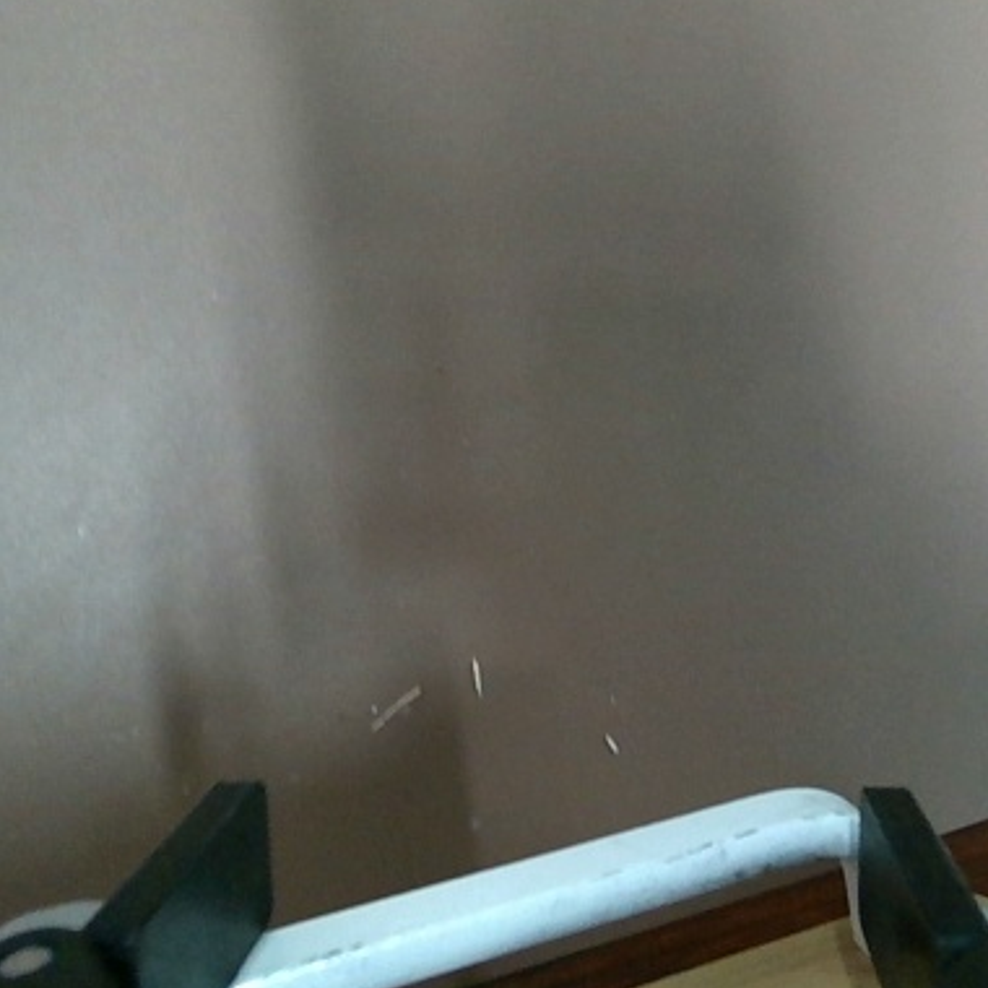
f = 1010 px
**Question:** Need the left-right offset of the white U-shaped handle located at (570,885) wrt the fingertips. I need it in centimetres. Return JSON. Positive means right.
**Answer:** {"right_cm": 0.2}

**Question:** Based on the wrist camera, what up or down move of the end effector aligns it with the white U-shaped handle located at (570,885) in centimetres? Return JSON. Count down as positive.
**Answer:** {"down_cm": 0.2}

